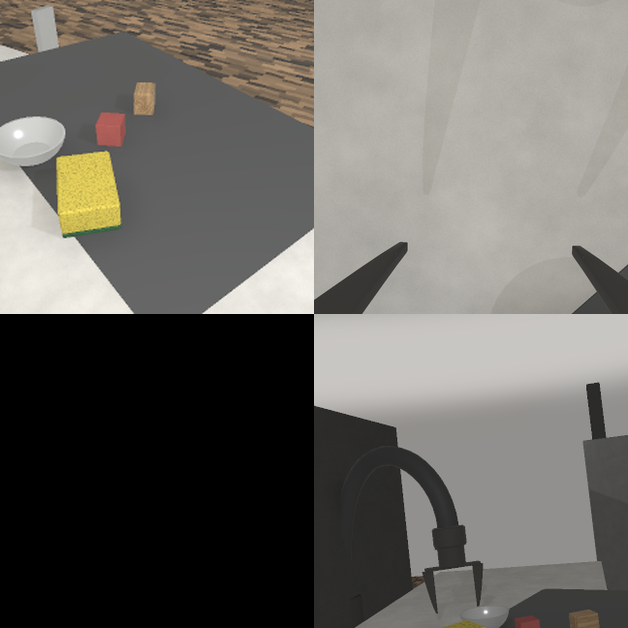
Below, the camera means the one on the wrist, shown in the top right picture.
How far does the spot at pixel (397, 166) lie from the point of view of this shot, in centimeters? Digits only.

14.9

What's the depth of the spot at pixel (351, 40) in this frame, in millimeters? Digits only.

143

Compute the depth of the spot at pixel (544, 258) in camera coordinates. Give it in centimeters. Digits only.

14.8

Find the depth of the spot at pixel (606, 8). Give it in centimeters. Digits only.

12.9

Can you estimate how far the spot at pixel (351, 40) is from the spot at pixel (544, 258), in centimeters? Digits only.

17.0

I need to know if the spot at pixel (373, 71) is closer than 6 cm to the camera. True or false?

False

